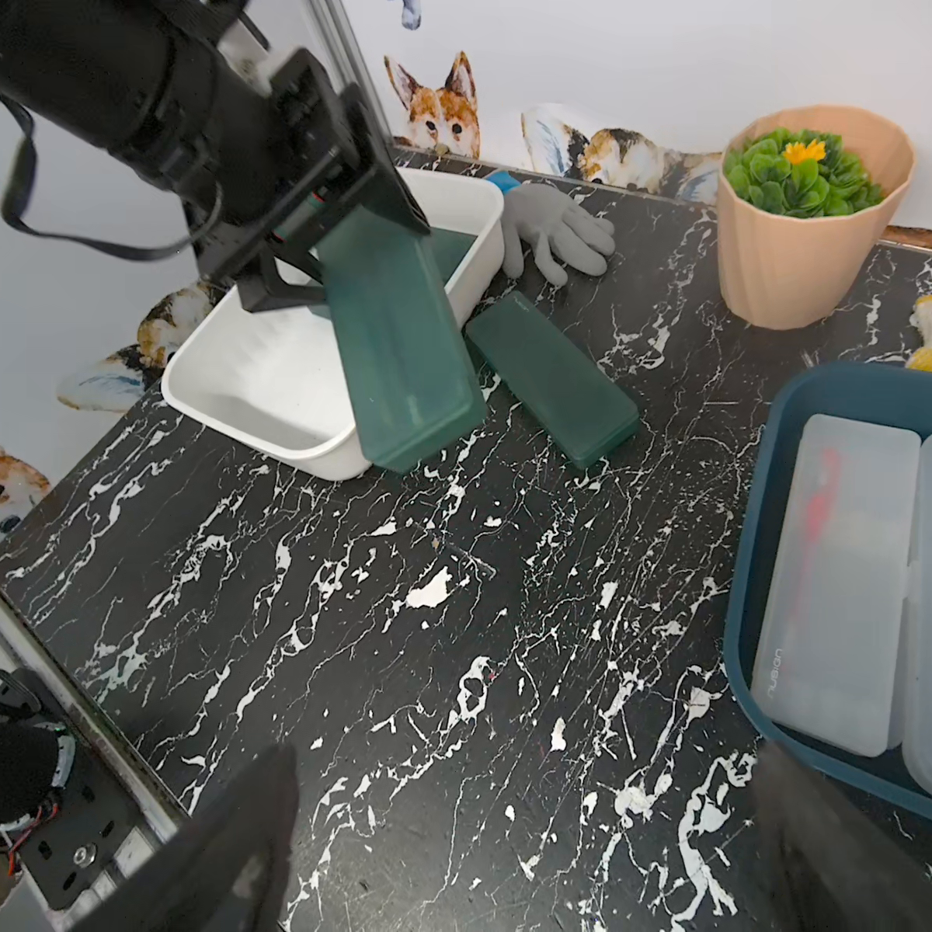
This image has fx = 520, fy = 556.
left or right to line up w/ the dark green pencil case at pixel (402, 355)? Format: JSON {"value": "left"}
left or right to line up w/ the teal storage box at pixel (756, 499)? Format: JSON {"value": "right"}
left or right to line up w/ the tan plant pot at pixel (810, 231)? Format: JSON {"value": "right"}
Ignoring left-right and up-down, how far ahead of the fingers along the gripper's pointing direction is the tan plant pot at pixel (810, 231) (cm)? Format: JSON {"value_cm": 34.9}
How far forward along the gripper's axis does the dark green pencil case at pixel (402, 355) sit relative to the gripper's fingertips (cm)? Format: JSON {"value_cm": 22.2}
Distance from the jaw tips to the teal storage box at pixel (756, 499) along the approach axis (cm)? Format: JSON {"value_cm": 23.0}
